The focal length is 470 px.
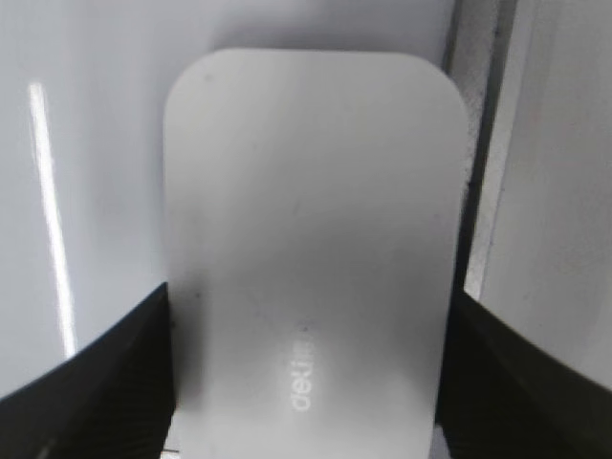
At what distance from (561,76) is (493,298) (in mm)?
67

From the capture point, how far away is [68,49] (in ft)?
0.43

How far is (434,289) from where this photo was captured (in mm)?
97

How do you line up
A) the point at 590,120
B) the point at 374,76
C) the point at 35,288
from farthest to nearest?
the point at 35,288 → the point at 590,120 → the point at 374,76

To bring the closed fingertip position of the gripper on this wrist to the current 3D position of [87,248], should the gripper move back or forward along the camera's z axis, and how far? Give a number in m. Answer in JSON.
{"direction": "forward", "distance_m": 0.029}

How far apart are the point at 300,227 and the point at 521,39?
0.258ft

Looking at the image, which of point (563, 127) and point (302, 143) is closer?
point (302, 143)

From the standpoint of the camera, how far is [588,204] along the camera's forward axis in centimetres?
13.5

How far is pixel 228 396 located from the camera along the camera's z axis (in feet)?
0.34

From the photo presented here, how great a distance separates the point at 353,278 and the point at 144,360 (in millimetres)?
43

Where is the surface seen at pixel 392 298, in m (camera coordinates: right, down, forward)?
(0.018, 0.018, 0.098)

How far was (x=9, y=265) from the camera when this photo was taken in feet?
0.51

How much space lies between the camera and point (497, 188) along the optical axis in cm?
13.0

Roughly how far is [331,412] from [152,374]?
0.128ft

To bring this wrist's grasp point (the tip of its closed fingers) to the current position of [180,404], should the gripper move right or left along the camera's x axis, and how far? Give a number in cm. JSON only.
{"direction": "left", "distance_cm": 2.7}

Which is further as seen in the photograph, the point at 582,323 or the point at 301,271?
the point at 582,323

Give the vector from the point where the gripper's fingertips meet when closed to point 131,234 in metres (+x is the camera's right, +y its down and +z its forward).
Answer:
(-0.054, -0.018, 0.026)

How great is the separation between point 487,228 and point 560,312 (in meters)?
0.04

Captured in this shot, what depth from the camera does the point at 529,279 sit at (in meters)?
0.14

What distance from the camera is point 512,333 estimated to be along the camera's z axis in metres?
0.09

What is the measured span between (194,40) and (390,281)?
8.2 cm

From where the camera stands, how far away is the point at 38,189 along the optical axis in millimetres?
145

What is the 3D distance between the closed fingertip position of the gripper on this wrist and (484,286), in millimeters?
60

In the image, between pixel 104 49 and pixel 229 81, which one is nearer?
pixel 229 81

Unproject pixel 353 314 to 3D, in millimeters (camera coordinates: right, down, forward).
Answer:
(9, 21, 98)

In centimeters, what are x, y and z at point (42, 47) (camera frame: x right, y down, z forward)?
(-7.4, -4.6, 13.1)

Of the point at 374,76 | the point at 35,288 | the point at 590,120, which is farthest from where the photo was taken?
the point at 35,288
